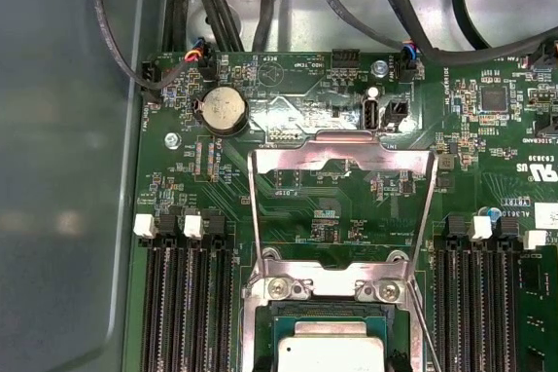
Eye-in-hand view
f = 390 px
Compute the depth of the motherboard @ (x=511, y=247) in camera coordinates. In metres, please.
Roughly 0.15 metres.
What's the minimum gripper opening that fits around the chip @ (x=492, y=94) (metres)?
roughly 0.01 metres
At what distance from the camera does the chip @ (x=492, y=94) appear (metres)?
The depth is 0.17 metres.
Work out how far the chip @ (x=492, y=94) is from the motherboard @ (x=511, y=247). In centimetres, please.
About 7 centimetres, straight-line.
